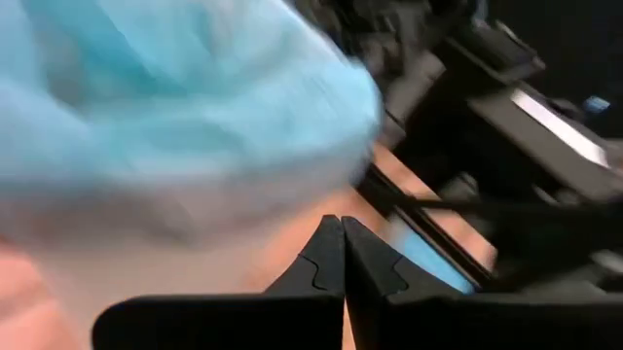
The distance from the camera to the point at (597, 241) comes out to 37.8cm.
The distance from the camera to the point at (575, 57) comes out to 167.8cm.
The point at (483, 247) lies at a distance from the point at (597, 37) of about 170.4cm.
